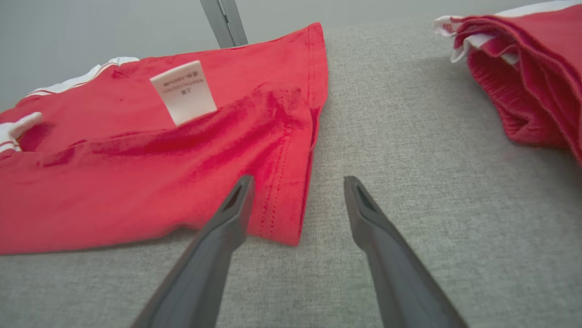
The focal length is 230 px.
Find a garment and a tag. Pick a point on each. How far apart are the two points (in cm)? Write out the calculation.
Garment: pixel (116, 176), depth ≈ 15.2 cm
Tag: pixel (180, 84), depth ≈ 12.8 cm
Gap across the image ≈ 7.8 cm
Depth gap = 15.2 − 12.8 = 2.4 cm
Total distance = √(gap across the image² + depth gap²) = √(7.8² + 2.4²) = 8.2 cm
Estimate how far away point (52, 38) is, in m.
0.524
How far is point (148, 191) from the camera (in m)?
0.138
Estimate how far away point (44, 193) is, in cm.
15.4
